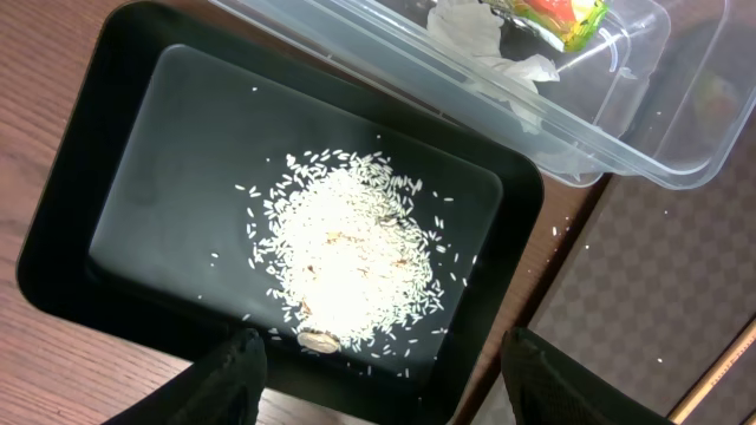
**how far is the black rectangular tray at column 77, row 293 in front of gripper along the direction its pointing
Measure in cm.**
~12.0 cm

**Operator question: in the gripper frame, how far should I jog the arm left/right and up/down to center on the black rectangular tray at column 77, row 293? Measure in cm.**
19.0 cm to the left and 7.8 cm down

